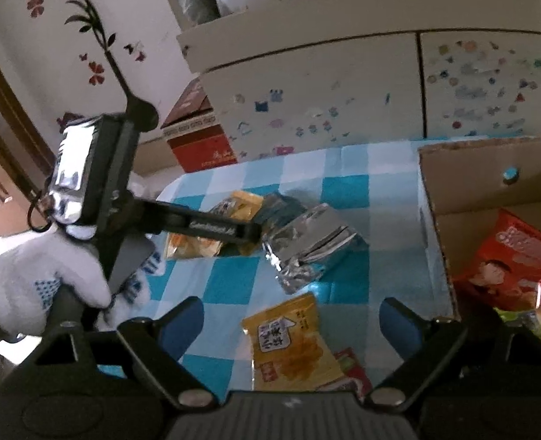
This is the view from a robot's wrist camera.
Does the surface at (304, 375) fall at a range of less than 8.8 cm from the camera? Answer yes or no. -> No.
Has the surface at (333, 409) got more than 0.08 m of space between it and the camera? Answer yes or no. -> No.
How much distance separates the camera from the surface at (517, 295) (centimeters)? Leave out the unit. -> 16.8
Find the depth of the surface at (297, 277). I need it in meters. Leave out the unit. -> 0.277
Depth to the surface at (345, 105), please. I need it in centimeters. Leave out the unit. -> 37.2
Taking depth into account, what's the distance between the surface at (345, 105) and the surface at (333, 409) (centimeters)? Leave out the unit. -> 37.2
